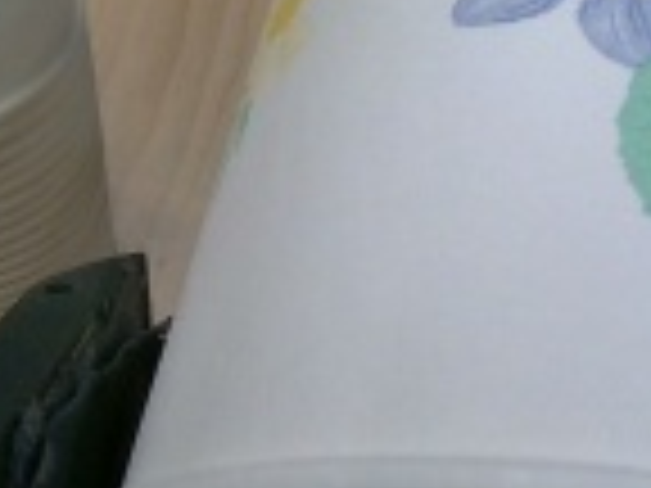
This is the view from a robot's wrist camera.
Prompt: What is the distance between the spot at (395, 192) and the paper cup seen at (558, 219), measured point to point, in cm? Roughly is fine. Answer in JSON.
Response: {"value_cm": 1}

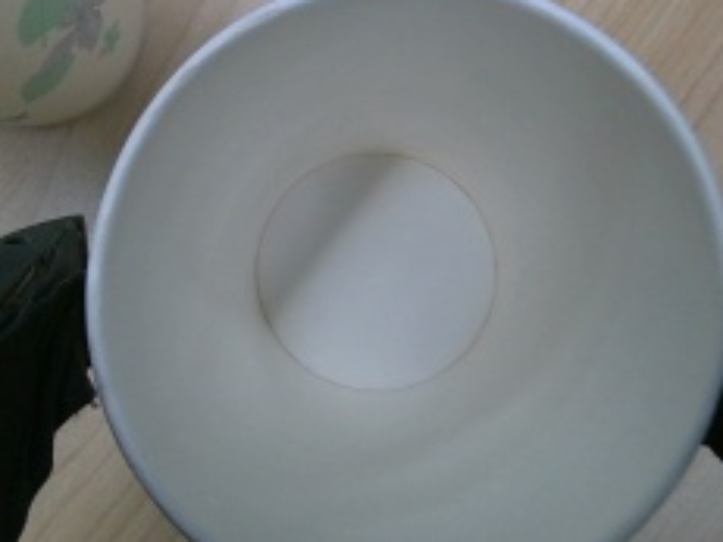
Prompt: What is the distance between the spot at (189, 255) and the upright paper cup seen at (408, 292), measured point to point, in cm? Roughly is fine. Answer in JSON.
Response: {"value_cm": 6}

